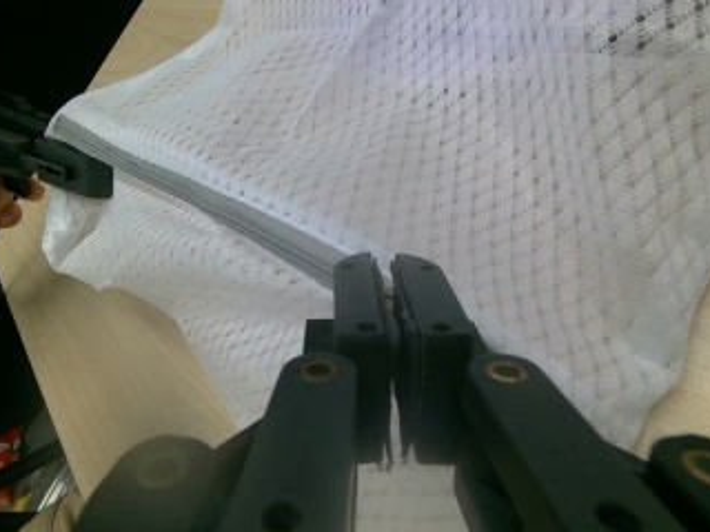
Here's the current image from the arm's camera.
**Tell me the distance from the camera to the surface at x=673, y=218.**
13.0 cm

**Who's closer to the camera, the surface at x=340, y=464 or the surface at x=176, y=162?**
the surface at x=340, y=464

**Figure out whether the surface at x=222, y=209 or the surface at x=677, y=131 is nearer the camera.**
the surface at x=677, y=131

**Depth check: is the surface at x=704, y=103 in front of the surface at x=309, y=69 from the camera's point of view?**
yes

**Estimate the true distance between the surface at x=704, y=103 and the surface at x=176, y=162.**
17.5 cm

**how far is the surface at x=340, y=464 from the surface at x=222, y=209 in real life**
14.5 cm

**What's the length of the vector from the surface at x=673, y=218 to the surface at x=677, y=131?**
2.4 cm

